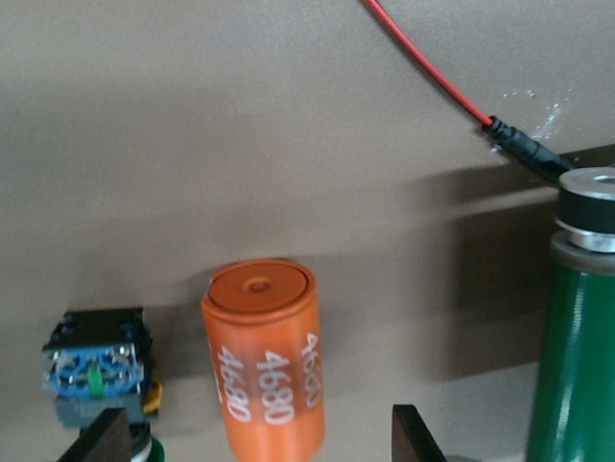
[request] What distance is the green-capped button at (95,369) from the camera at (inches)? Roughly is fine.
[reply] 7
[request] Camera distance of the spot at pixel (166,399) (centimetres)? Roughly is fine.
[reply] 21
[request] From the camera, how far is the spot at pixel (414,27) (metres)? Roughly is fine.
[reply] 0.17
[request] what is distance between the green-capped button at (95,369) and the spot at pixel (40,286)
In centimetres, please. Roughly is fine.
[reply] 4
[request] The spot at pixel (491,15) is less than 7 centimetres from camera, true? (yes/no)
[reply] no
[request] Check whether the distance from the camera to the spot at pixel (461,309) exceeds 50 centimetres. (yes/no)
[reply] no
